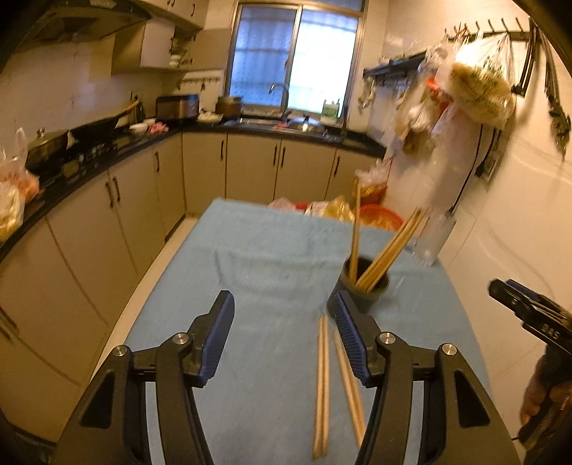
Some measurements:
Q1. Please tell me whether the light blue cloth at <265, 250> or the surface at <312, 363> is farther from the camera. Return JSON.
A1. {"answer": "light blue cloth at <265, 250>"}

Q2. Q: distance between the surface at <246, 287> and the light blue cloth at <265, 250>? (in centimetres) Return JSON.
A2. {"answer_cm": 11.1}

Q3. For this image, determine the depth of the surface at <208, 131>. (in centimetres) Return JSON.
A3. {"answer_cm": 131.3}

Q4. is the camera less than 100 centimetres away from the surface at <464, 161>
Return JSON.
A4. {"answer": true}

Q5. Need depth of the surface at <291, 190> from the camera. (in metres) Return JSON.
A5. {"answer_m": 1.550}

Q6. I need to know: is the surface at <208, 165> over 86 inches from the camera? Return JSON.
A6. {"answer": false}

